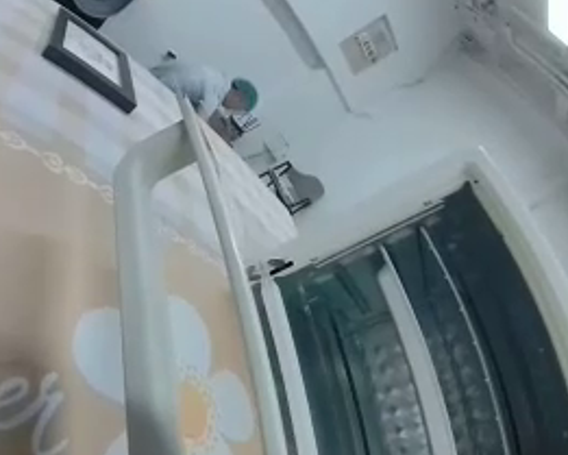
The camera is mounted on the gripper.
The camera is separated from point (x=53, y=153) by 0.195 metres.
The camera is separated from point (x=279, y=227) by 0.705 metres.
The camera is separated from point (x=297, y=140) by 4.109 metres.
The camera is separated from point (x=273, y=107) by 3.702 metres.
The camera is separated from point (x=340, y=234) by 0.355 metres.
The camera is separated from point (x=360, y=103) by 3.940 metres.
